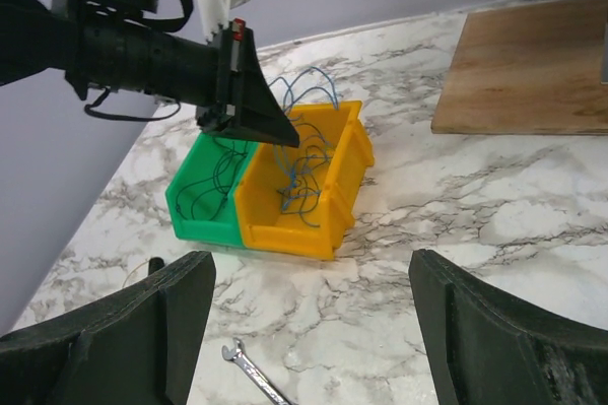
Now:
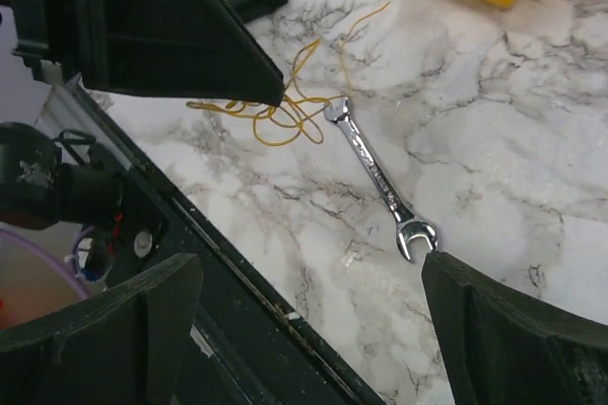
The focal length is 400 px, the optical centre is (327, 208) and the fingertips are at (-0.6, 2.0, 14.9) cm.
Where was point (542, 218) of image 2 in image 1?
[377, 385]
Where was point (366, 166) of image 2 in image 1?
[260, 386]
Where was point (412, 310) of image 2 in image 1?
out of view
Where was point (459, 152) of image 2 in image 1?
[318, 358]
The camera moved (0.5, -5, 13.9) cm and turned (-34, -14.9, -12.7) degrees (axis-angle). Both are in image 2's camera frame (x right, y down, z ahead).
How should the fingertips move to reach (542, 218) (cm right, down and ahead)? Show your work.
Match in image 1: (377, 385)
Lens distortion: small
Without the rotation = (377, 385) rotated by (34, 14.9, 12.7) degrees = (468, 158)
Disparity in x = 468 - 542 = -74 px
Pixels from centre = 468 - 327 = 141 px
Depth = (focal length × move right - pixels from centre × move ahead) / disparity = (400 × 0.5 - 141 × 13.9) / (-74) = (200 - 1959.9) / (-74) = -1759.9 / (-74) = 23.8 cm
Right of the camera = (x - centre x) × depth / focal length = (542 - 327) × 23.8 / 400 = 12.8 cm
Down from the camera = (y - centre y) × depth / focal length = (218 - 208) × 23.8 / 400 = 0.6 cm
Offset = (right, down, depth) - fingertips = (12.8, 0.6, 23.8) - (-0.6, 2.0, 14.9) = (13.4, -1.4, 8.9) cm
Between the fingers? no
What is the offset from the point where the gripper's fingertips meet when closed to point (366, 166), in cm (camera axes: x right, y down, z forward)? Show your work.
Match in image 1: (260, 386)
Lens distortion: small, but the shift is too small to rely on once the turn is undone
Estimated depth ≈ 29.5 cm
Right of the camera = (x - centre x) × depth / focal length = (366 - 327) × 29.5 / 400 = 2.9 cm
Down from the camera = (y - centre y) × depth / focal length = (166 - 208) × 29.5 / 400 = -3.1 cm
Offset = (right, down, depth) - fingertips = (2.9, -3.1, 29.5) - (-0.6, 2.0, 14.9) = (3.5, -5.1, 14.6) cm
Between the fingers? no
